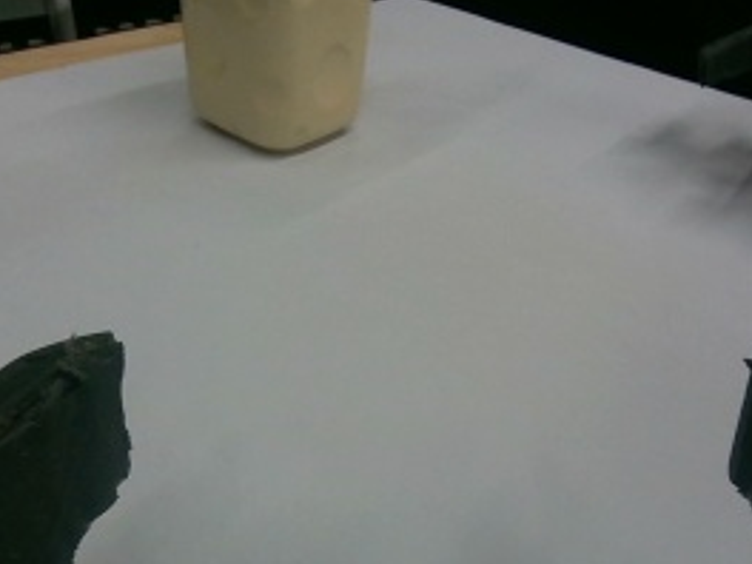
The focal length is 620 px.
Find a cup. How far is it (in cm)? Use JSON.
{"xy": [277, 66], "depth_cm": 31.1}
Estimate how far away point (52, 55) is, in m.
0.46
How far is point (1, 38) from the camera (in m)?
1.71
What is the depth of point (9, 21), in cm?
161.4
